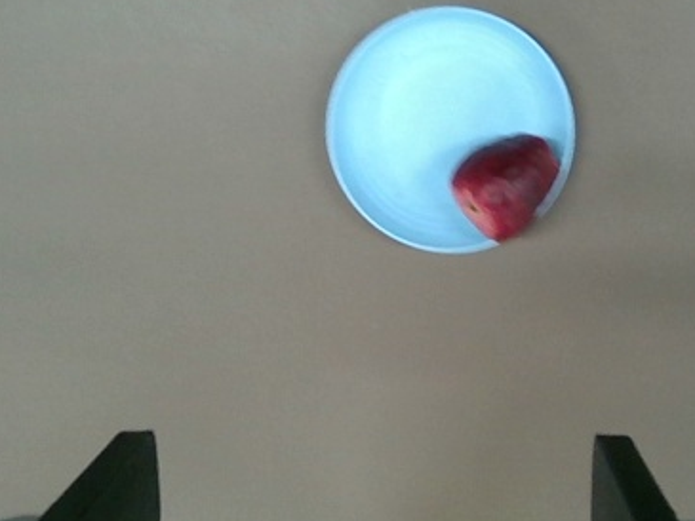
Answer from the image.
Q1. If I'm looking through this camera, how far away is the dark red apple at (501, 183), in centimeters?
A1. about 56.1 cm

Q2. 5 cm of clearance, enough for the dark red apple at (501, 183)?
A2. no

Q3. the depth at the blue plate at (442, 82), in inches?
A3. about 23.9 in

